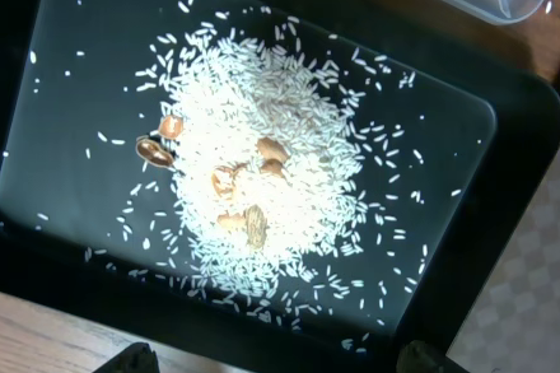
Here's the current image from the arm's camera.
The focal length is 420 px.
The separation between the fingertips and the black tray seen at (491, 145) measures 19.6 cm.
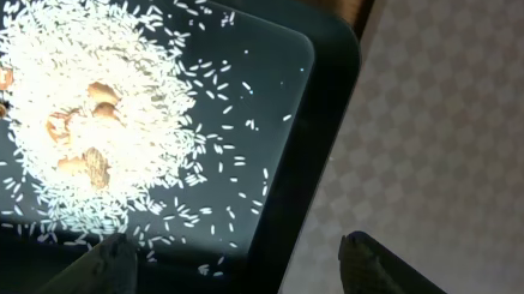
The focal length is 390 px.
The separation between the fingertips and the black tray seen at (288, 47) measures 16.2 cm.
